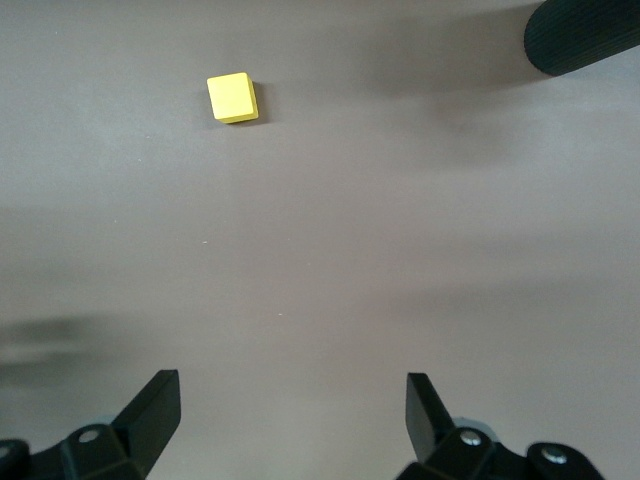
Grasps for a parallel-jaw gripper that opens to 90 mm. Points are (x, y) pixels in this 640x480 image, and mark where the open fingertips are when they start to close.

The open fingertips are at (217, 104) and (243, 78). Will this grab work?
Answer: No

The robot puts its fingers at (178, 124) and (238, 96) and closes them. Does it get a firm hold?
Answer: No

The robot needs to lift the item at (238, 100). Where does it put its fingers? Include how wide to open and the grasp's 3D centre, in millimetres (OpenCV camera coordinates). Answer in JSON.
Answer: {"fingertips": [[209, 105], [263, 95]], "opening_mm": 71, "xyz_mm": [-112, -183, 502]}

